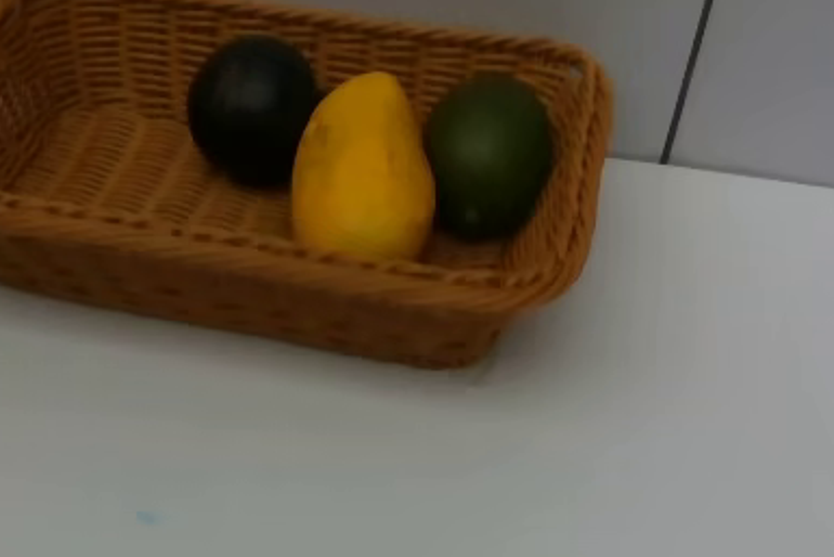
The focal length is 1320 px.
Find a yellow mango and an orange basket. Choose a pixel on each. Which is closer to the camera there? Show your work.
Yellow mango: at (360, 178), depth ≈ 55.6 cm
Orange basket: at (44, 146), depth ≈ 66.3 cm
Comparison: 55.6 < 66.3
Closer to the camera: yellow mango
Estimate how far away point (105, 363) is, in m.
0.57
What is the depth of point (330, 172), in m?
0.56
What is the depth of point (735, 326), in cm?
60.0
